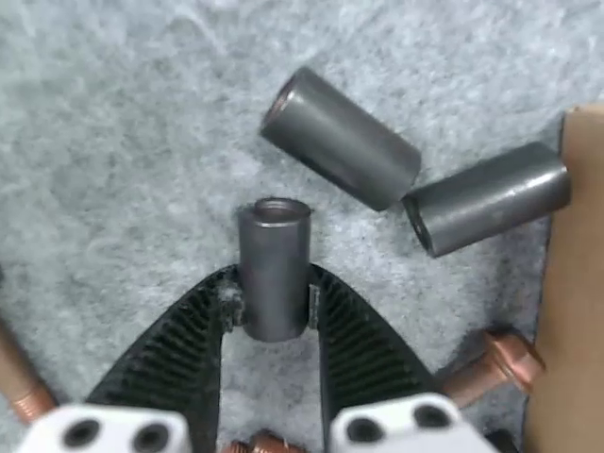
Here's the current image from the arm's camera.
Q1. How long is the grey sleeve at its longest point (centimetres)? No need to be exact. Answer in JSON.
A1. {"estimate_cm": 4}

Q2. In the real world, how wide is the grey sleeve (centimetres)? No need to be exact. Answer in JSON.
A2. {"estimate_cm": 2}

